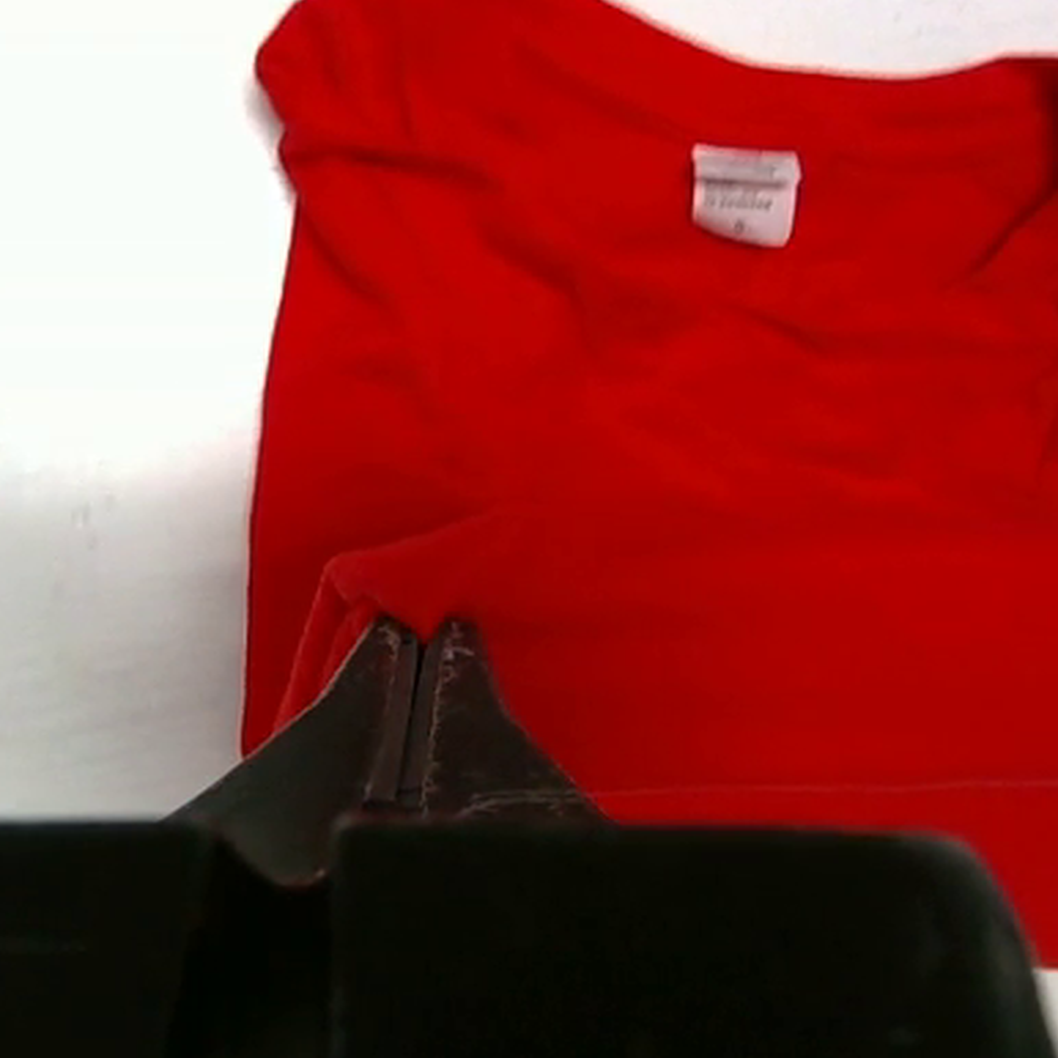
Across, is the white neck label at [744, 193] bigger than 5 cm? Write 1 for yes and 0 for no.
0
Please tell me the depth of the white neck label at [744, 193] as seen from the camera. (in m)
About 0.281 m
